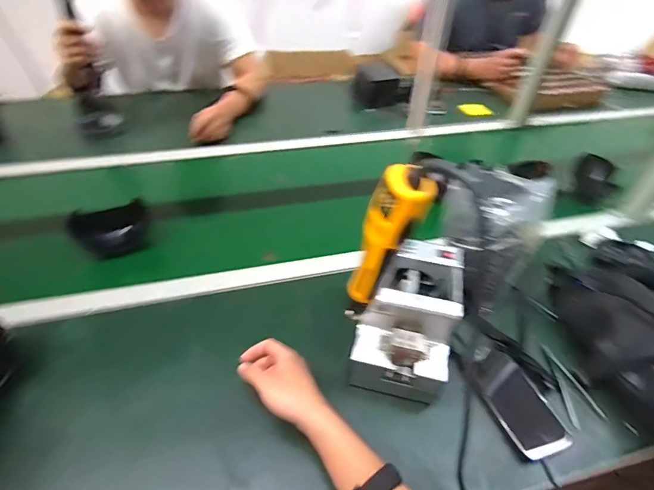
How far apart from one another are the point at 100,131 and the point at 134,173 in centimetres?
23.0

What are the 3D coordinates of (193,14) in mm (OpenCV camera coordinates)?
(-390, -673, 1131)

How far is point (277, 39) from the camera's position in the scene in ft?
5.022

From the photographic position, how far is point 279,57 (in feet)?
5.467

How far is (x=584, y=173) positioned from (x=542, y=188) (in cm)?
45.2

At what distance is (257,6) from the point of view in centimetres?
133.6

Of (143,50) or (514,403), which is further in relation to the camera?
(143,50)

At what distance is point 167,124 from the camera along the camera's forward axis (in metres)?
1.262

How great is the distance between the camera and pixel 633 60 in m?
1.413

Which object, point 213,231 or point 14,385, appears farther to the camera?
point 213,231

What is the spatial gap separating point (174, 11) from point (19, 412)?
1053 millimetres

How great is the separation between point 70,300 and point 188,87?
0.854m

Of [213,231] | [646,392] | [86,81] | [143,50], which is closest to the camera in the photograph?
[646,392]

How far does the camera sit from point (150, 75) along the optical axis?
1209 millimetres

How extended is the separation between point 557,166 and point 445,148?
1.045ft

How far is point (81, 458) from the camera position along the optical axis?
18.95 inches

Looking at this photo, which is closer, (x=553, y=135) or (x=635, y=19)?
(x=553, y=135)

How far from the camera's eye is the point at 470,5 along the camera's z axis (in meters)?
1.449

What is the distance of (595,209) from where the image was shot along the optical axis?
90.7 cm

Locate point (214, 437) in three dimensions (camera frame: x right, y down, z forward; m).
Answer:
(-0.149, 0.256, 0.514)

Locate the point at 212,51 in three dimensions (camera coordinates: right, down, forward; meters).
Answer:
(-0.347, -0.589, 1.179)

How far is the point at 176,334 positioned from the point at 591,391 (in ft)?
2.021

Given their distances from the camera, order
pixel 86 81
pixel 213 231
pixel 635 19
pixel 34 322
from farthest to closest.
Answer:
pixel 635 19 > pixel 86 81 > pixel 213 231 > pixel 34 322
